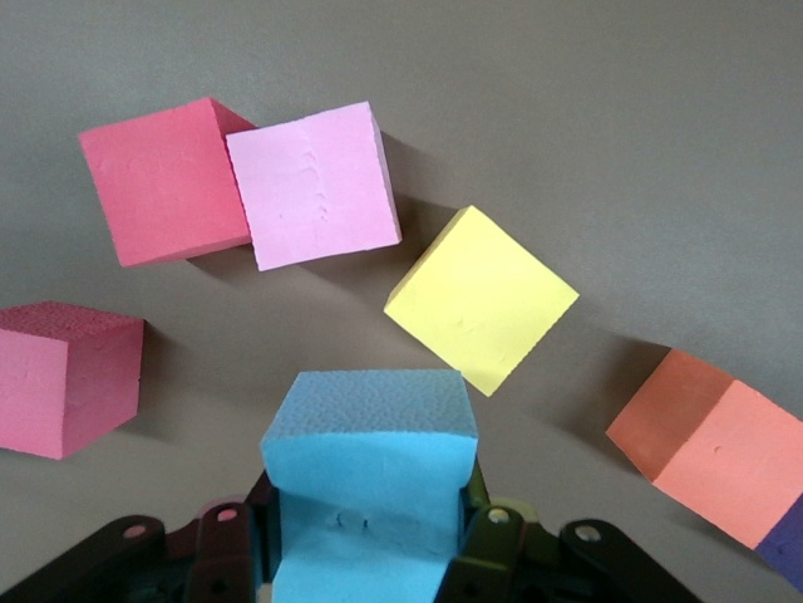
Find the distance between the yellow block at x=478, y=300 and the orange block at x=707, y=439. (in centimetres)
12.3
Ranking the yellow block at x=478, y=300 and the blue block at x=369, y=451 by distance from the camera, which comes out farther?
yellow block
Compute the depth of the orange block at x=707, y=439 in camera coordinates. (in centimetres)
21.9
